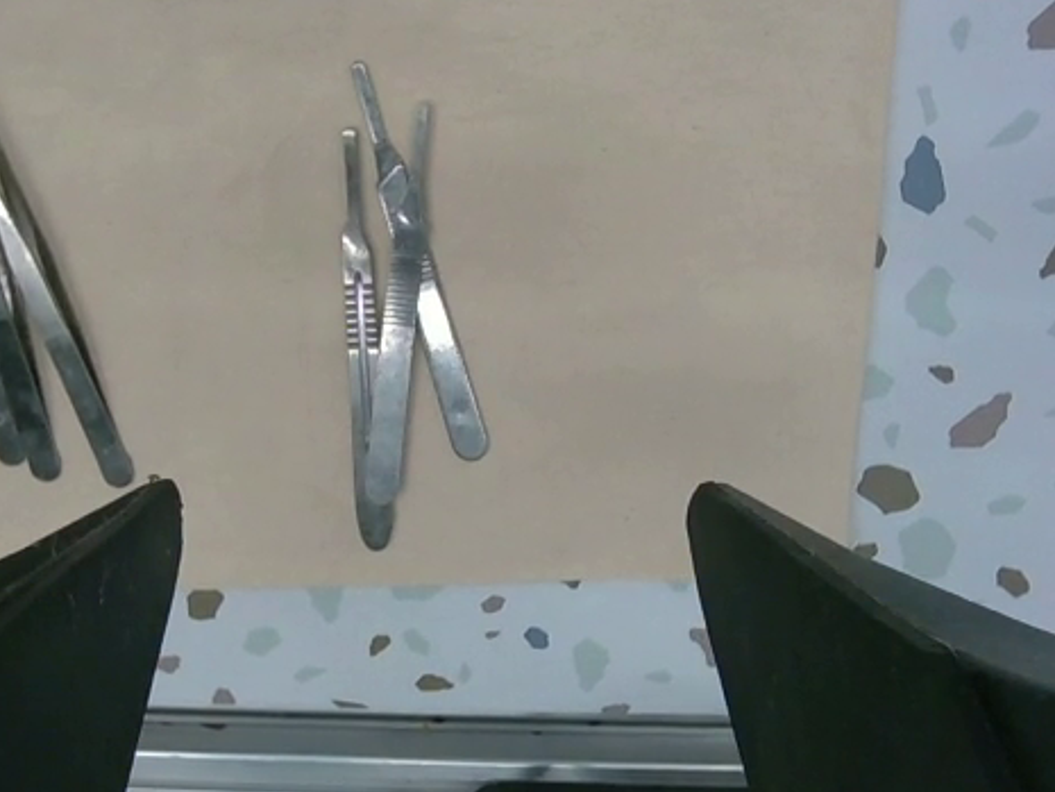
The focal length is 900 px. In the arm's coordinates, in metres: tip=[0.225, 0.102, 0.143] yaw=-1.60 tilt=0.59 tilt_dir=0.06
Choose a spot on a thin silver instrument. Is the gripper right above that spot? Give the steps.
Thin silver instrument: at (361, 314)
Going straight down, the gripper lands at: (464, 333)
Error right in the image ≈ -0.032 m
Error up in the image ≈ 0.006 m
Image right, in the arm's axes = (cos(yaw), sin(yaw)) = (cos(-1.60), sin(-1.60)) = (-0.029, -1.000)
Image up, in the arm's axes = (-sin(yaw), cos(yaw)) = (1.000, -0.029)
Move = error right × image right + error up × image up = -0.032 × (-0.029, -1.000) + 0.006 × (1.000, -0.029) = (0.007, 0.032) m
Goal = tip + move = (0.225, 0.102) + (0.007, 0.032) = (0.232, 0.134) m
Length of the move = √(0.007² + 0.032²) = 0.033 m
Lined up (within 0.02 m)? 0.033 ≥ 0.02, so no
